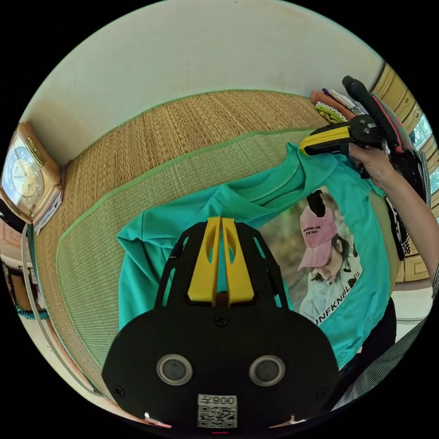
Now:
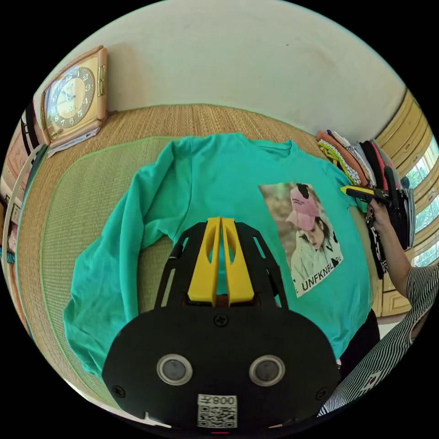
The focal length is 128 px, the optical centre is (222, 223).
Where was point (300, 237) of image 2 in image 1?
[313, 279]
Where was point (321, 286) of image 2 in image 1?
[333, 315]
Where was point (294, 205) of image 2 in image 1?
[307, 239]
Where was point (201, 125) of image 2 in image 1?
[157, 145]
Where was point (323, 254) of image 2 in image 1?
[338, 282]
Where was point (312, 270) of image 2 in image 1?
[324, 307]
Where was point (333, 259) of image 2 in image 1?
[350, 280]
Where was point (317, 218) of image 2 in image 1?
[334, 238]
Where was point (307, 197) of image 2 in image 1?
[322, 213]
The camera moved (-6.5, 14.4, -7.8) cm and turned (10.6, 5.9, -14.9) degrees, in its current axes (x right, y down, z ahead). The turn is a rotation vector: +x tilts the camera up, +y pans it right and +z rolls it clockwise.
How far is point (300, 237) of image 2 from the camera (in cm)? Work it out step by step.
In image 1: (313, 279)
Lens distortion: too large to triangulate
Estimated depth ~ 25.9 cm
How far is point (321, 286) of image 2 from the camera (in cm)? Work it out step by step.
In image 1: (333, 315)
Lens distortion: too large to triangulate
Estimated depth ~ 22.5 cm
